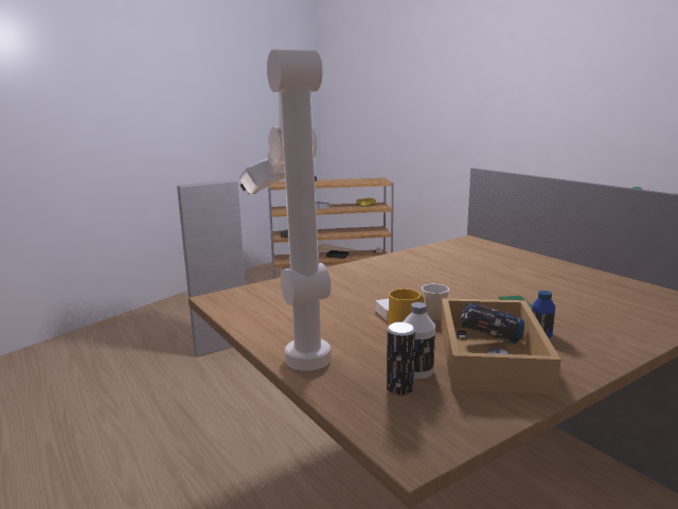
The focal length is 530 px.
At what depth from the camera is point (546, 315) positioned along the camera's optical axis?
4.047ft

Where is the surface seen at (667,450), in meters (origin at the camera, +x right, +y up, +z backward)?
(1.019, -0.605, -1.638)

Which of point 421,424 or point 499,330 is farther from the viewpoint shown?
point 499,330

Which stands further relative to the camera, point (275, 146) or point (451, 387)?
point (275, 146)

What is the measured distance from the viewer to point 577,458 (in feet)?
5.905

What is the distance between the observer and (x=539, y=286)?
158.3cm

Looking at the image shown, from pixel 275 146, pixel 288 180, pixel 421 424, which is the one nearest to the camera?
pixel 421 424

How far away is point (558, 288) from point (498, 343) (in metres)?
0.451

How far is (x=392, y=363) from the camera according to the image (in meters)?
1.005

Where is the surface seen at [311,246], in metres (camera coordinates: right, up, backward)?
(-0.055, 0.016, -1.067)

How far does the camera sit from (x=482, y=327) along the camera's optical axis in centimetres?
119.2

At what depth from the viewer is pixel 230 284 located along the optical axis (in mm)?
2553

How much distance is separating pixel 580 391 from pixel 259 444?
4.024 ft

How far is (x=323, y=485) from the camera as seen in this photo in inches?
66.81

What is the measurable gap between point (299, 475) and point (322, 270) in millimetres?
953

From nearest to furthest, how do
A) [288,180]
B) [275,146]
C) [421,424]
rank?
1. [421,424]
2. [288,180]
3. [275,146]

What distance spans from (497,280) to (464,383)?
0.679 meters

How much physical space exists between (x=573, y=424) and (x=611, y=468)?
19.1 centimetres

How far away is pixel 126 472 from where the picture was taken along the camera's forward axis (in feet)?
5.807

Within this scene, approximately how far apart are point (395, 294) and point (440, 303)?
0.389ft

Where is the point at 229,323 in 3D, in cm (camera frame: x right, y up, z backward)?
(-28.2, -17.8, -136.0)

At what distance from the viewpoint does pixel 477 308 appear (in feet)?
3.930
